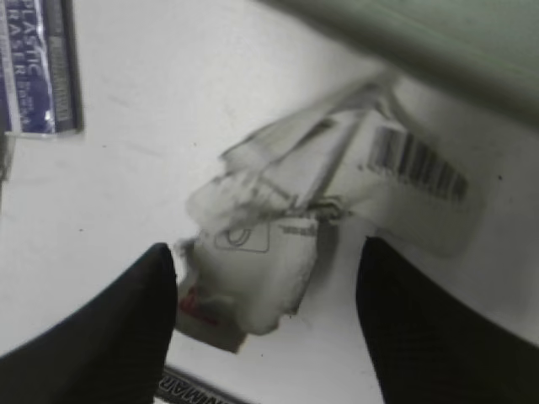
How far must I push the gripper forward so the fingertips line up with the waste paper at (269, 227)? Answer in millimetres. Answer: 9 millimeters.
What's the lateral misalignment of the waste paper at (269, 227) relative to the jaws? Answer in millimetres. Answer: Right 1 millimeter.
